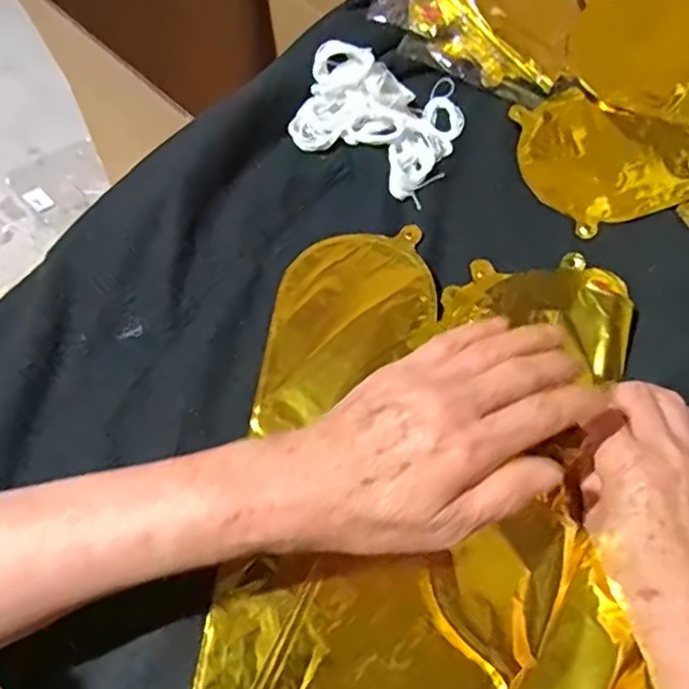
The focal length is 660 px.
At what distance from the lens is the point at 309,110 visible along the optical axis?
0.507 metres

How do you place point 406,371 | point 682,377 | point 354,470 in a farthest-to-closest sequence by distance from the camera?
point 682,377
point 406,371
point 354,470

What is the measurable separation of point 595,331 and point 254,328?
0.757ft

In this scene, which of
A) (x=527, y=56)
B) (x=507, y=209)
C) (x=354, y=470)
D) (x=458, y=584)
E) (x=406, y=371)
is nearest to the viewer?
(x=354, y=470)

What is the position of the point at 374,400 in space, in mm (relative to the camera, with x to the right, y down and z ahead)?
(15, 27, 320)

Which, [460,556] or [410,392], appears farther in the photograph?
[460,556]

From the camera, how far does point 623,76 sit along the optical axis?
1.761ft

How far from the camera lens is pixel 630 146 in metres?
0.507

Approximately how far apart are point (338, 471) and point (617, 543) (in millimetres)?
162

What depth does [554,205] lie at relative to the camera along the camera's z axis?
0.496m

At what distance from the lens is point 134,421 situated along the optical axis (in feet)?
1.352

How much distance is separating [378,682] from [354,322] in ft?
0.715

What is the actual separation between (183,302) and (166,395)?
6.7 centimetres

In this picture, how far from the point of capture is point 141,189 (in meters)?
0.479

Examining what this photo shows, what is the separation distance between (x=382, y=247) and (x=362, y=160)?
3.15 inches

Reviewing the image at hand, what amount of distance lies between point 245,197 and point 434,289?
6.18 inches

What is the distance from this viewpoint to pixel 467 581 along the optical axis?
14.64 inches

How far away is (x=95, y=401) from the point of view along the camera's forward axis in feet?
1.368

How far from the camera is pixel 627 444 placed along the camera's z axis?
355mm

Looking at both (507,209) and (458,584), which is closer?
(458,584)

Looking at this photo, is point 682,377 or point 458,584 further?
point 682,377

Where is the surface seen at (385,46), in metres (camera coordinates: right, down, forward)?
(0.034, -0.248, 0.547)

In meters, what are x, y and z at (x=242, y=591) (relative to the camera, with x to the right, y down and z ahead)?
(-0.058, 0.140, 0.372)
